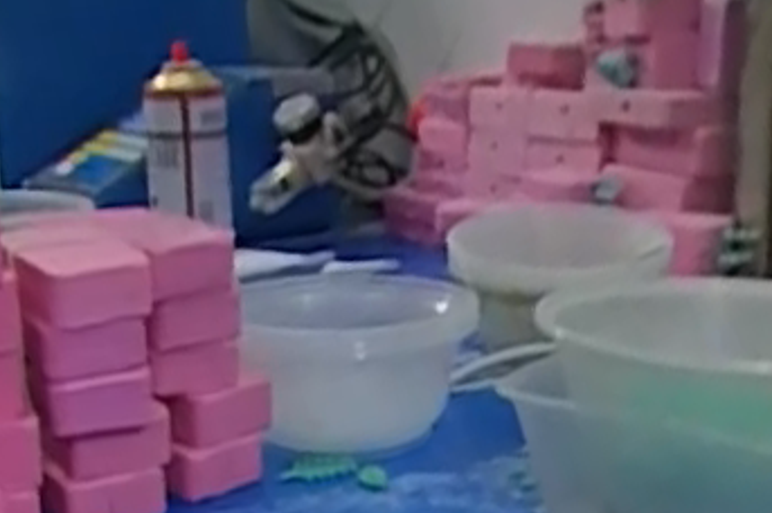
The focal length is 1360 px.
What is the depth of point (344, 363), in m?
0.66
